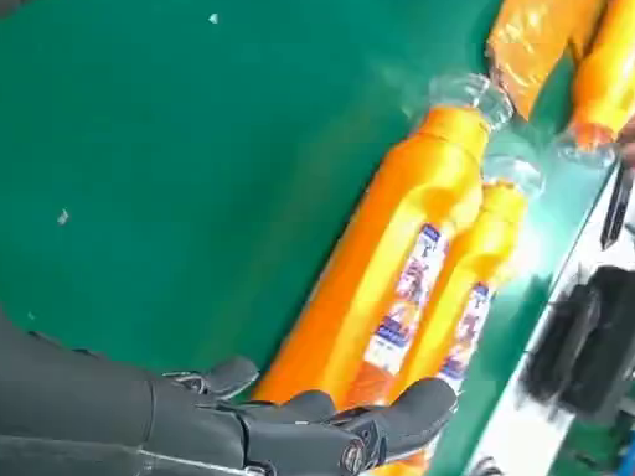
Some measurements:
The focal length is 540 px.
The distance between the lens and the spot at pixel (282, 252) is 34 centimetres.
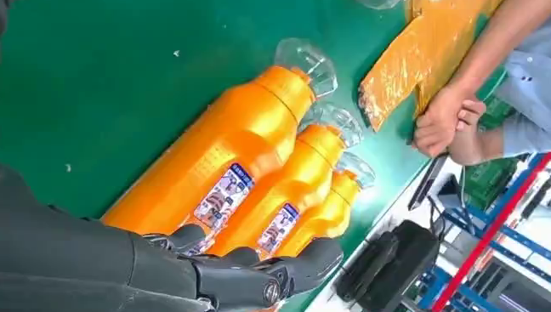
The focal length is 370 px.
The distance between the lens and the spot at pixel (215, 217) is 28 centimetres.
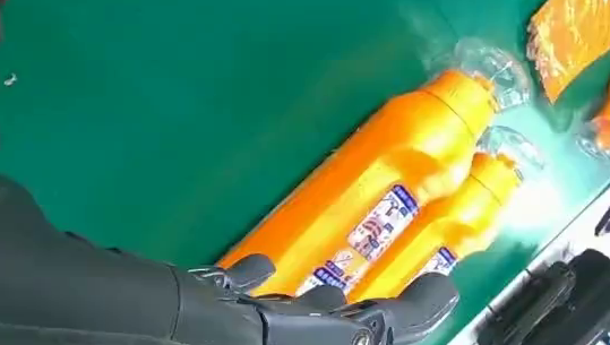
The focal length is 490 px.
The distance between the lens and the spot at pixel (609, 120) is 50 centimetres.
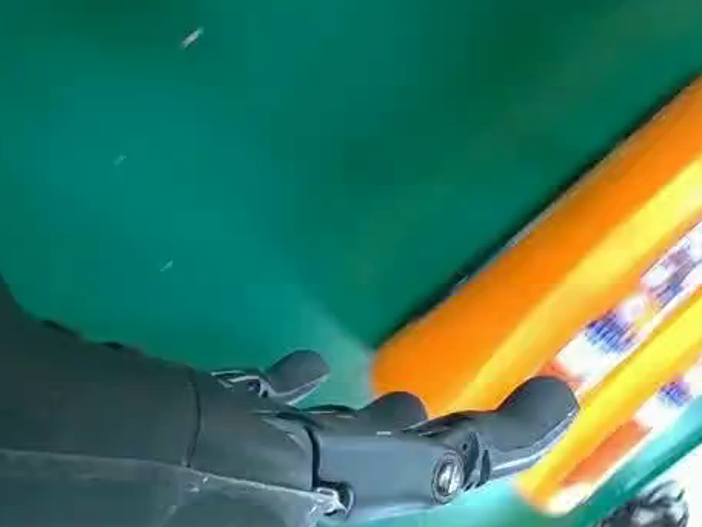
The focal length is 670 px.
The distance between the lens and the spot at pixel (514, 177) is 29 centimetres.
